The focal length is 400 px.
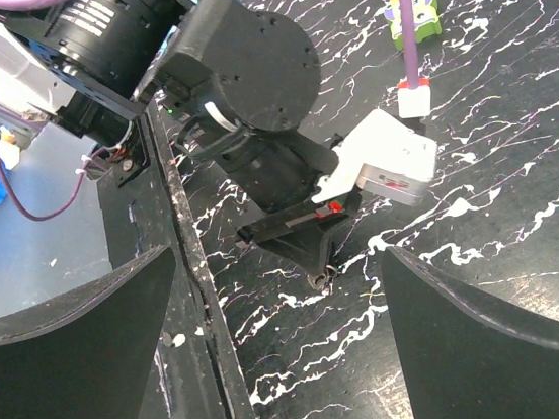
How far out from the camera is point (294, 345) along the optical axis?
370 millimetres

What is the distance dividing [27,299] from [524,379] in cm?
74.3

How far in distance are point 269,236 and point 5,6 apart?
213 mm

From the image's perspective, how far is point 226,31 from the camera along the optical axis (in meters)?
0.18

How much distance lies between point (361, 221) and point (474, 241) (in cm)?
10.2

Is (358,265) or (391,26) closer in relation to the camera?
(358,265)

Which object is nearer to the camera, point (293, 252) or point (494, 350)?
point (494, 350)

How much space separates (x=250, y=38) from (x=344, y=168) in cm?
10.1

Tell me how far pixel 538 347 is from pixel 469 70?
386 mm

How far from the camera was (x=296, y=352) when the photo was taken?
367 millimetres

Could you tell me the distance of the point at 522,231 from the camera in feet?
1.00

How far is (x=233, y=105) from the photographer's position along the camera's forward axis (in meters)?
0.18

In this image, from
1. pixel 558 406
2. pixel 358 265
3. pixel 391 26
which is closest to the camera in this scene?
pixel 558 406

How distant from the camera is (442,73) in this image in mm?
396

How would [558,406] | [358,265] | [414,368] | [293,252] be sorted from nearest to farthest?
[558,406]
[414,368]
[293,252]
[358,265]

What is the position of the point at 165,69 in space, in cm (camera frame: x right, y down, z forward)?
(-5.9, -7.2, 20.3)

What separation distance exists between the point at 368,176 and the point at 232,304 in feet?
0.81

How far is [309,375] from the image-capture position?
0.35 m

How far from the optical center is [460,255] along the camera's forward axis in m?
0.32

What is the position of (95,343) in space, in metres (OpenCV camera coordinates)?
(-0.041, 0.030, 0.088)

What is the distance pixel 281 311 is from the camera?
392 millimetres

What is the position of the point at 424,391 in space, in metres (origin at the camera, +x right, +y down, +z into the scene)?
(0.039, 0.049, 0.107)

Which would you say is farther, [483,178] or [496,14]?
[496,14]
